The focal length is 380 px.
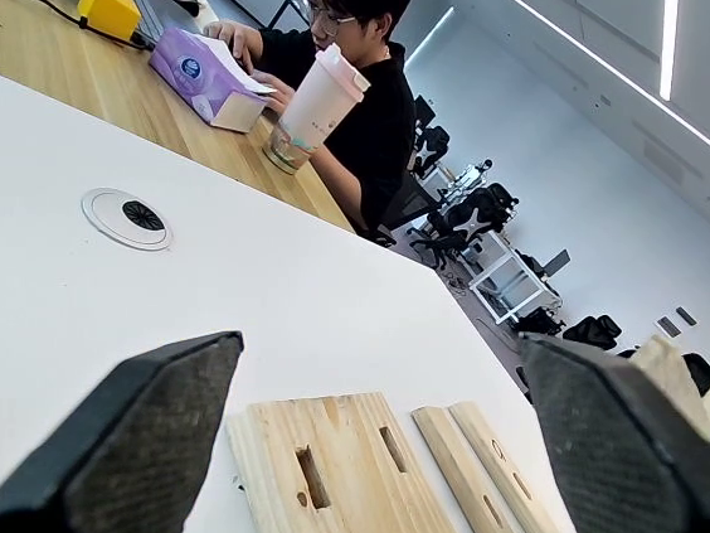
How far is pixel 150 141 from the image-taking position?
1.460ft

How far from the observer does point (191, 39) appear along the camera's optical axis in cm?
57.4

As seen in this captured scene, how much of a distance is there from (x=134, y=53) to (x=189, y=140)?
0.177m

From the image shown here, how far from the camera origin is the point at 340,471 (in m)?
0.229

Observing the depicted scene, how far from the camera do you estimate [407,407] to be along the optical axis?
397 mm

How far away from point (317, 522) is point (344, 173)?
0.798 metres

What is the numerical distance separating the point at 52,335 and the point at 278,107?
64.6 cm

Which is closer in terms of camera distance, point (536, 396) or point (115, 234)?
point (536, 396)

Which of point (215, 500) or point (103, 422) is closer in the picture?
point (103, 422)

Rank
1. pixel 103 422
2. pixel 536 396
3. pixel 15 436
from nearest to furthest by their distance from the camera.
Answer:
pixel 103 422 → pixel 536 396 → pixel 15 436

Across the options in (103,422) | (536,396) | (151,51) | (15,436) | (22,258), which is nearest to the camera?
(103,422)

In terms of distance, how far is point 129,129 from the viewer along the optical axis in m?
0.432

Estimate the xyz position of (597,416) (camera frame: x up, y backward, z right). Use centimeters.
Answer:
(-2.5, -6.0, 4.1)

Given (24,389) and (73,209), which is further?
(73,209)

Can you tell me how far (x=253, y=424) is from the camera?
0.695ft

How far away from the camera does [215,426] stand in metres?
0.083

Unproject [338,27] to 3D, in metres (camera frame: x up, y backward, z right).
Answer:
(0.507, -0.880, -0.035)

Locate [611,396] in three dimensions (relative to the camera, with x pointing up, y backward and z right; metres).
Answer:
(-0.021, -0.058, 0.041)

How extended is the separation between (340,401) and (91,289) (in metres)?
0.178

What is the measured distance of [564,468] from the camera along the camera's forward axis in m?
0.070

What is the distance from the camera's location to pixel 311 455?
0.221 meters

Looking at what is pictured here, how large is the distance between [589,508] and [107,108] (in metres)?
0.517

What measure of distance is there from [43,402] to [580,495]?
223 mm
